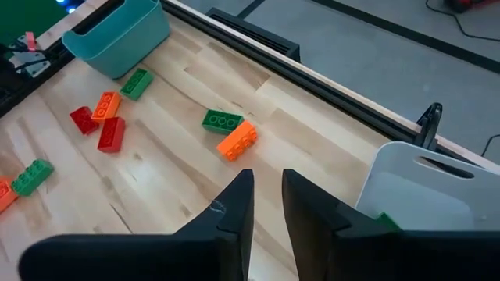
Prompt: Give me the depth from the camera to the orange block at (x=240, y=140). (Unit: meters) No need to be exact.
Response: Roughly 0.39 meters from the viewpoint.

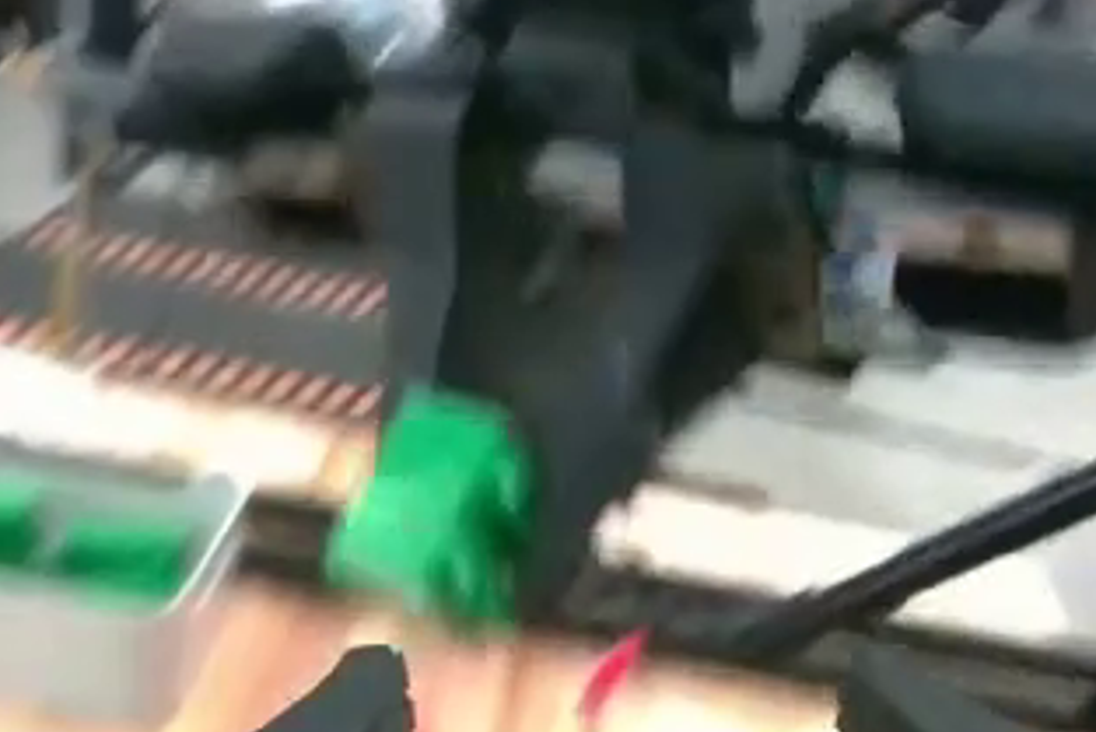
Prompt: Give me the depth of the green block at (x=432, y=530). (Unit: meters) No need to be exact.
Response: Roughly 0.17 meters from the viewpoint.

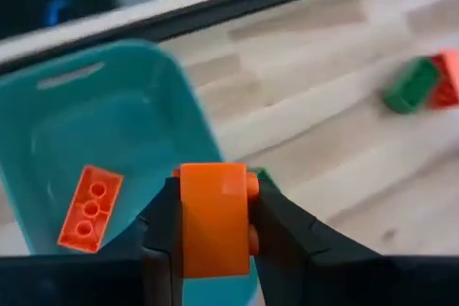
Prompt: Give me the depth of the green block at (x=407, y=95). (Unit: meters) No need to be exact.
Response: Roughly 0.33 meters from the viewpoint.

